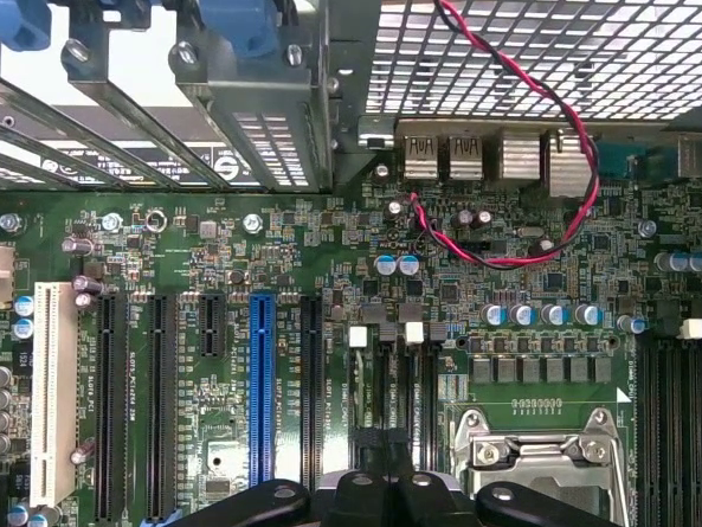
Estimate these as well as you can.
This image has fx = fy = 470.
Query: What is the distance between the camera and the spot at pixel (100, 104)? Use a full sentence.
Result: Along the camera's viewing axis, the spot at pixel (100, 104) is 103 millimeters out.
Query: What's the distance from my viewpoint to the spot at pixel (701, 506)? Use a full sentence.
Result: Looking through the camera, the spot at pixel (701, 506) is about 195 millimeters away.
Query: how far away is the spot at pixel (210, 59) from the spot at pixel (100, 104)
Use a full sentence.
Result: The segment joining the spot at pixel (100, 104) and the spot at pixel (210, 59) has a length of 32 millimeters.
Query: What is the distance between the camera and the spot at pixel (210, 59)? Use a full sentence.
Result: The distance from the camera to the spot at pixel (210, 59) is 89 millimeters.
